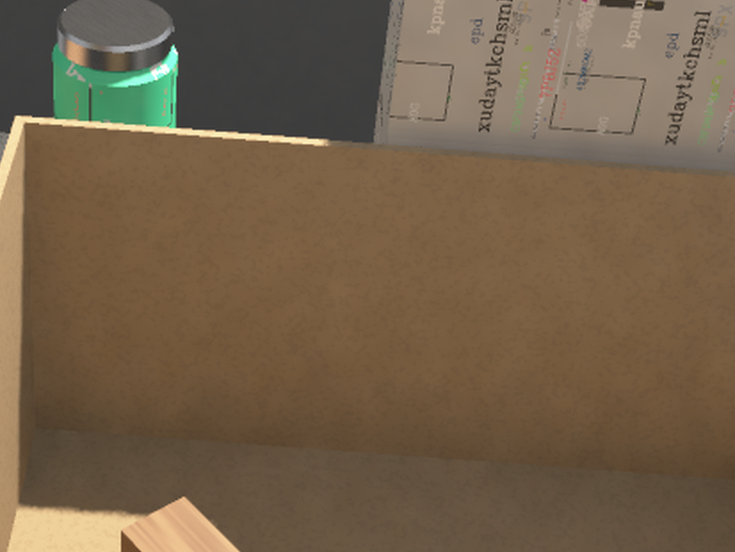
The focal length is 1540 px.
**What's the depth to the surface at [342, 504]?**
68.6 centimetres

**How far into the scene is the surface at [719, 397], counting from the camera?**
69.5 centimetres

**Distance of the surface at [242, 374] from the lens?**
68.4 centimetres

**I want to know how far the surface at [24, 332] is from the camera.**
64.3 centimetres

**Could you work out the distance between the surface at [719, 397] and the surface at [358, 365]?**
16.2 centimetres

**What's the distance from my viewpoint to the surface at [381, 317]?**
66.5 centimetres

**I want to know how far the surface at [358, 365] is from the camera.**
68.1 centimetres

